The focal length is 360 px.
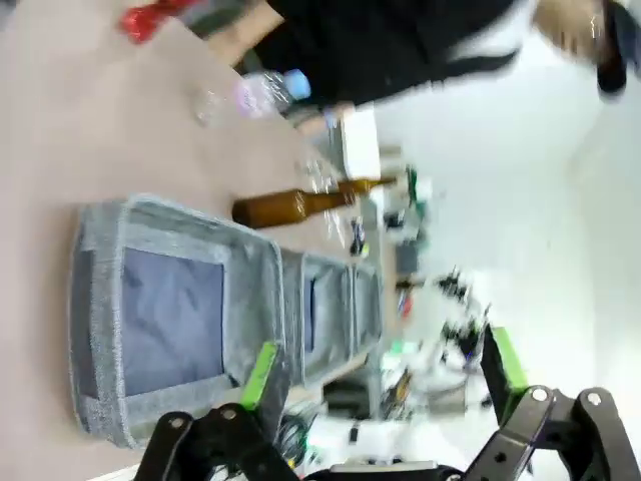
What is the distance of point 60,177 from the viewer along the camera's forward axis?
280 mm

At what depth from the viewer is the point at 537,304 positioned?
2998 mm

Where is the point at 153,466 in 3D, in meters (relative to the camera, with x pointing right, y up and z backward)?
(-0.044, -0.057, -0.075)

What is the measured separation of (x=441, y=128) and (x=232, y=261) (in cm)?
283.5

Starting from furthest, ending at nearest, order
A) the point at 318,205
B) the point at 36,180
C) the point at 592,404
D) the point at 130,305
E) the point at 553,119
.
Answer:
the point at 553,119 > the point at 318,205 > the point at 130,305 > the point at 36,180 > the point at 592,404

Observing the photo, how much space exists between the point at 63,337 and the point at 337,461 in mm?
912

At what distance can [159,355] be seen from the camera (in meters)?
0.371

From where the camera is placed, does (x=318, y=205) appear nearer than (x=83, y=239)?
No

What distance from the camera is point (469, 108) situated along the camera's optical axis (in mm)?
2591

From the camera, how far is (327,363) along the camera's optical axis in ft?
2.469

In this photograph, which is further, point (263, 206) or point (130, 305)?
point (263, 206)

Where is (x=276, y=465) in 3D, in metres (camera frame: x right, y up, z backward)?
(-0.011, -0.054, -0.077)

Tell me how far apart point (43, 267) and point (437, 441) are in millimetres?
946

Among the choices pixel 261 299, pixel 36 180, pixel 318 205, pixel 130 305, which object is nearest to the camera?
pixel 36 180

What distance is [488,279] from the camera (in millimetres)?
3201

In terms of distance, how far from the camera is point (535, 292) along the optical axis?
3.023m

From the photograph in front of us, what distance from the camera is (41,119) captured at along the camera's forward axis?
0.256m

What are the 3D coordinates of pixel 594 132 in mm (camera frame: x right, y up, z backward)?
(2424, 1010, -2469)

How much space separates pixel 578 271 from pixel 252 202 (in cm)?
348.9

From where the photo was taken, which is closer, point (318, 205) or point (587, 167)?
point (318, 205)

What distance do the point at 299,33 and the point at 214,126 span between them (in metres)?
0.318

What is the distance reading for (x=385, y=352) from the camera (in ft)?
7.000

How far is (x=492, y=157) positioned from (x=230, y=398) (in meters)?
3.411
